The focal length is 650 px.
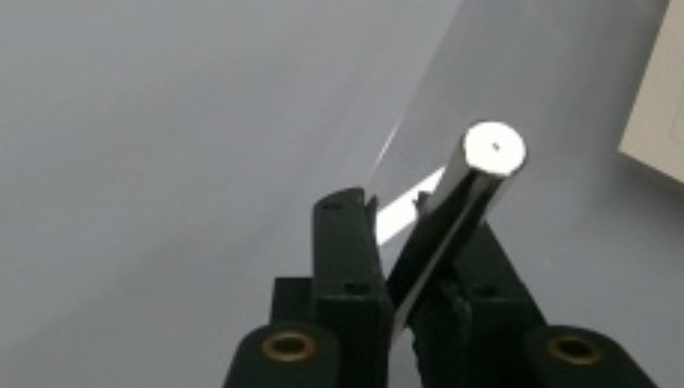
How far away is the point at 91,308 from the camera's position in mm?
136

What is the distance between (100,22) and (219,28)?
0.03 m

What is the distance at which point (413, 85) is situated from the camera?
0.18 m

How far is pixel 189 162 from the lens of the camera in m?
0.16

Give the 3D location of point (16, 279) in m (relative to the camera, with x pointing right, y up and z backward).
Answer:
(-0.071, -0.019, -0.138)

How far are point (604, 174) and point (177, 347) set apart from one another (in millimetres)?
114

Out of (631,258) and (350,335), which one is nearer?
(350,335)

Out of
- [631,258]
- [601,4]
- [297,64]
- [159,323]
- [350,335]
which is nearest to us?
[350,335]

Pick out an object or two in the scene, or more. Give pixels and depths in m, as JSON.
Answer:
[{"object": "shiny metal stud", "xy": [467, 210], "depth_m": 0.077}]

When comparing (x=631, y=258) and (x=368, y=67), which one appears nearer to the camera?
(x=631, y=258)

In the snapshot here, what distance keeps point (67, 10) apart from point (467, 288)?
0.503 feet

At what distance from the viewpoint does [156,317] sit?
0.447 ft

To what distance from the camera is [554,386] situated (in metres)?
0.07

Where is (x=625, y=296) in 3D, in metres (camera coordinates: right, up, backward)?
(0.065, -0.024, -0.150)

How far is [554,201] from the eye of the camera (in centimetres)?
16.3

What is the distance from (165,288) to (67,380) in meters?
0.03

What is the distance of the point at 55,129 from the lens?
160 millimetres

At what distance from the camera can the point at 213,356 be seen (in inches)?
5.23
